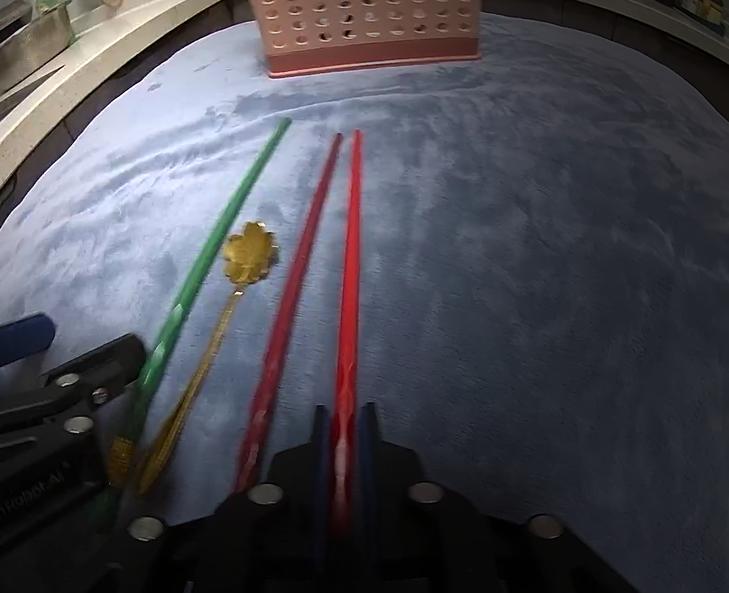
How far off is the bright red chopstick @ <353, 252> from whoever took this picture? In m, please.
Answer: about 0.158 metres
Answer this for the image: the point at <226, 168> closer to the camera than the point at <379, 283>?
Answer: nope
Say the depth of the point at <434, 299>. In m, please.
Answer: about 0.146 metres
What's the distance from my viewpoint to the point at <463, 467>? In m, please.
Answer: about 0.110 metres
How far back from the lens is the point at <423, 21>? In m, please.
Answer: about 0.252 metres
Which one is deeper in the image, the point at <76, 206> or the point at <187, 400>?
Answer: the point at <76, 206>
